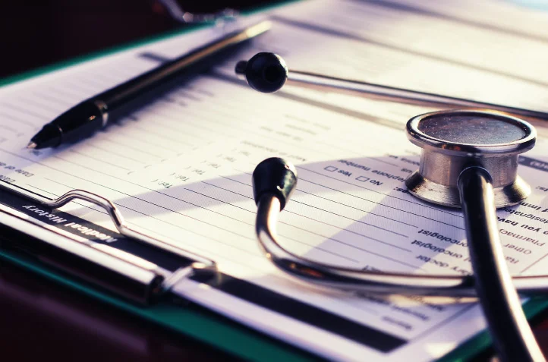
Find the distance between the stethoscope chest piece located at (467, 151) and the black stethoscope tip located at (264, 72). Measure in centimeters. The Euclidean distance from the stethoscope chest piece located at (467, 151) to the black stethoscope tip located at (264, 72) measures 7.8 centimeters.
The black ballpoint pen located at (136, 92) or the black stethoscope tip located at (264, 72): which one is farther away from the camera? Between the black ballpoint pen located at (136, 92) and the black stethoscope tip located at (264, 72), the object deeper in the scene is the black ballpoint pen.
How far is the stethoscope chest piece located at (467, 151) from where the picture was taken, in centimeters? The range from the camera to the stethoscope chest piece located at (467, 151) is 35.1 centimeters.
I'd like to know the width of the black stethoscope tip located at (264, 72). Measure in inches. The black stethoscope tip located at (264, 72) has a width of 0.6 inches.
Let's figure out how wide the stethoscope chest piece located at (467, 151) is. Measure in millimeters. A grasp on the stethoscope chest piece located at (467, 151) requires a jaw opening of about 37 millimeters.
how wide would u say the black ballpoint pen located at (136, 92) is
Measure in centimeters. A grasp on the black ballpoint pen located at (136, 92) requires a jaw opening of about 0.9 centimeters.
